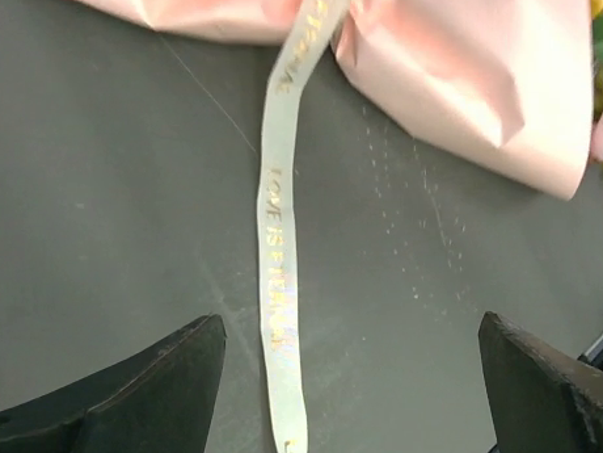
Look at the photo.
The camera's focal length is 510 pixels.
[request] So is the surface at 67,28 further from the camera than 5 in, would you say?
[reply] yes
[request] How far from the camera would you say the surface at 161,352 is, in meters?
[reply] About 0.114 m.
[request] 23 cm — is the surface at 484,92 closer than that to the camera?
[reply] no
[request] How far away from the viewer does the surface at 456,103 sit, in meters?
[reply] 0.342 m, roughly.
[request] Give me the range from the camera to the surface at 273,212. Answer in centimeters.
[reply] Around 33.2 cm.
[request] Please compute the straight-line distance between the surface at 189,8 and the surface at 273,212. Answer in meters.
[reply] Estimated: 0.125 m.
